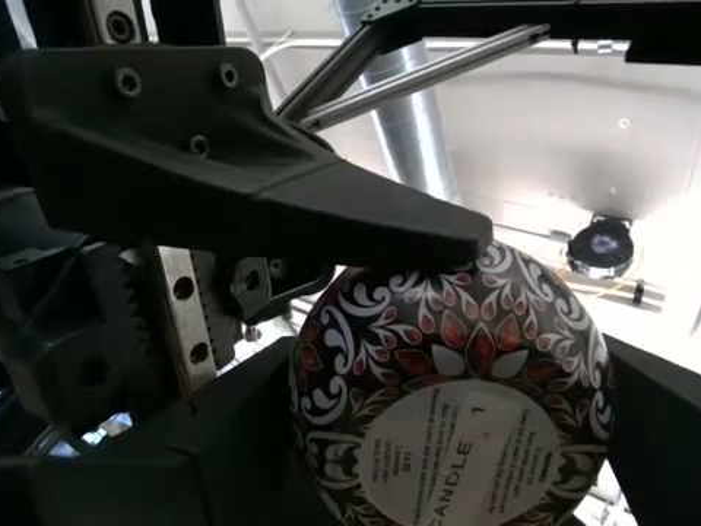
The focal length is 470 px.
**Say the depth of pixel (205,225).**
About 8.1 centimeters.

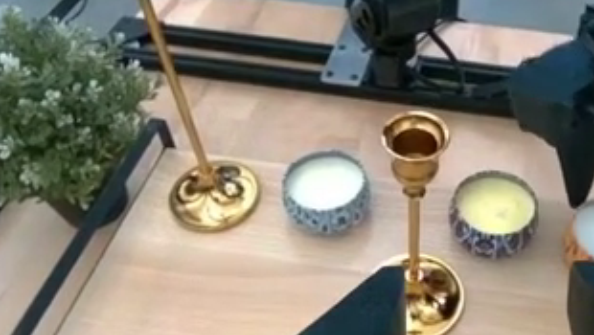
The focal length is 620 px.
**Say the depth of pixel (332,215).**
About 43.4 centimeters.

